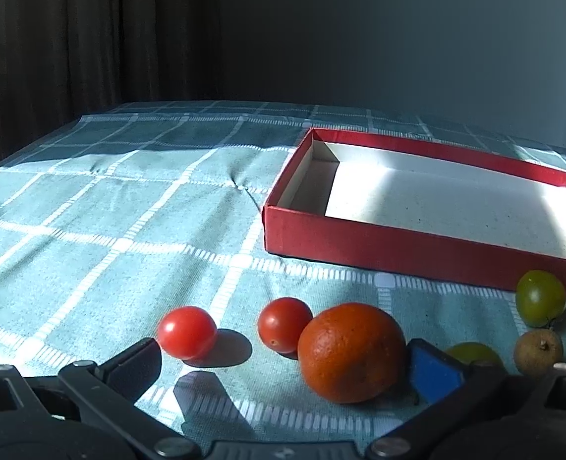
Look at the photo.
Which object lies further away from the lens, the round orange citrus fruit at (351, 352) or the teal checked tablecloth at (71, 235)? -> the teal checked tablecloth
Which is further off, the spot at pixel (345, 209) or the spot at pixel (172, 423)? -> the spot at pixel (345, 209)
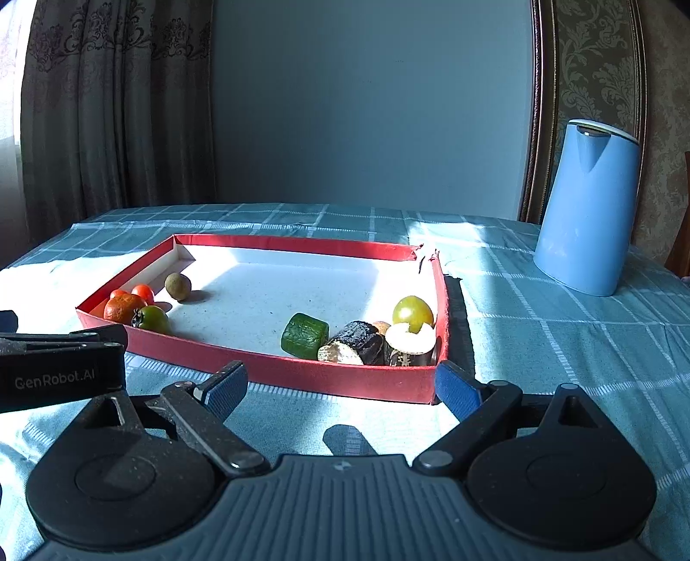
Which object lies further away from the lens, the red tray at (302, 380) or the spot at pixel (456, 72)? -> the spot at pixel (456, 72)
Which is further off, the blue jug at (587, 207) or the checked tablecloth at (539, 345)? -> the blue jug
